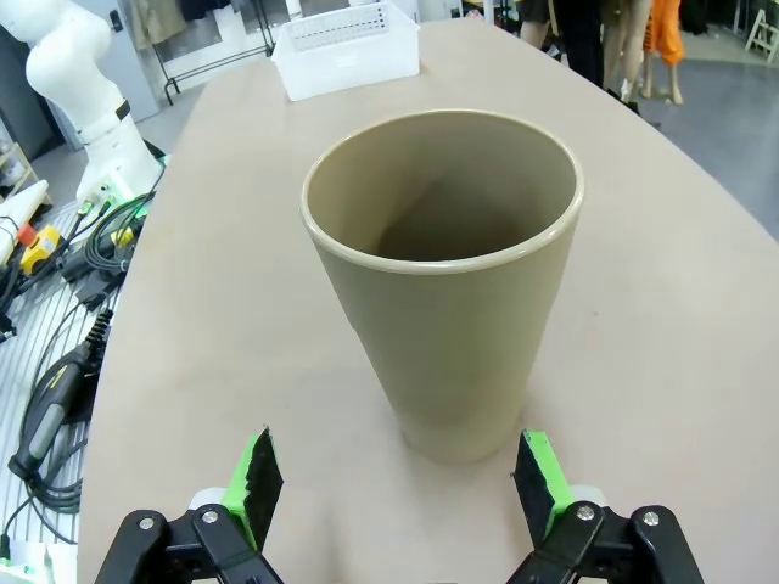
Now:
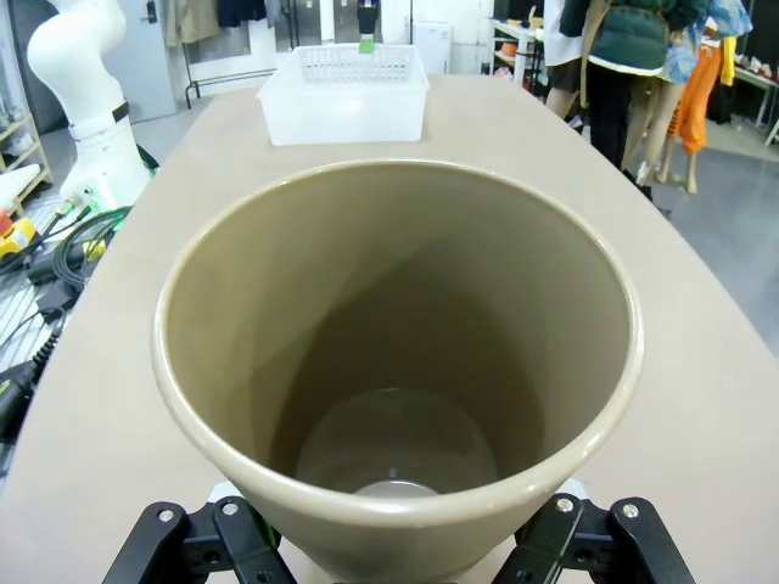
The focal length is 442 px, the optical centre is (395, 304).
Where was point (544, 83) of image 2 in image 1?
[515, 18]
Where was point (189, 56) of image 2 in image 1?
[161, 55]
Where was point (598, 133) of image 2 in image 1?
[575, 58]
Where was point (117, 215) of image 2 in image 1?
[136, 204]
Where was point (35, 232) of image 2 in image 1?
[60, 237]
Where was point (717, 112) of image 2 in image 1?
[692, 23]
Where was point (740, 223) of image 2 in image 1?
[730, 127]
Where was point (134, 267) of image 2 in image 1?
[176, 227]
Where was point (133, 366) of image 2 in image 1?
[196, 300]
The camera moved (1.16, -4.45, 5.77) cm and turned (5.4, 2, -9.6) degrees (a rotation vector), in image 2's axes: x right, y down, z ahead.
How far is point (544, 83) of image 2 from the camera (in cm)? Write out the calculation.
Same point in image 1: (515, 18)
Lens distortion: too large to triangulate
Depth ~ 240.0 cm
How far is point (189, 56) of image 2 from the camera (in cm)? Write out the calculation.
Same point in image 1: (161, 55)
Lens distortion: too large to triangulate
Depth ~ 316.9 cm
